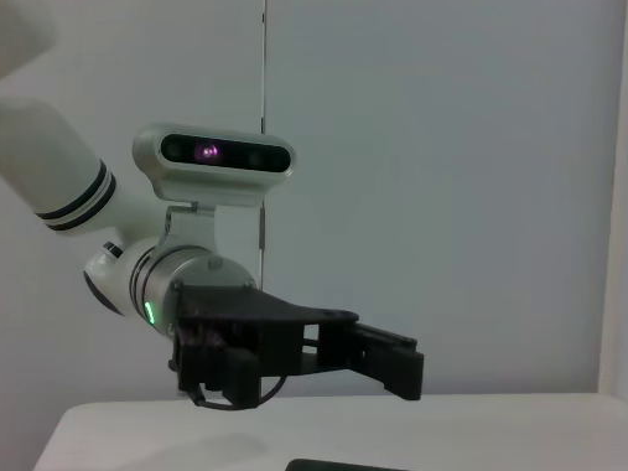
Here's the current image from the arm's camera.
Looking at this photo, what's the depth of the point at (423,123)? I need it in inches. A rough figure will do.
30 in
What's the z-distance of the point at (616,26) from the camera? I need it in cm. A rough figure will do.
77 cm
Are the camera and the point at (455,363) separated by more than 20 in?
yes
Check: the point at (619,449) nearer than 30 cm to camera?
no
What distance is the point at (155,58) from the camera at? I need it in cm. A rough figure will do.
71 cm
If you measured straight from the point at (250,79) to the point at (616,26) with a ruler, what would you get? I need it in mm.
375 mm
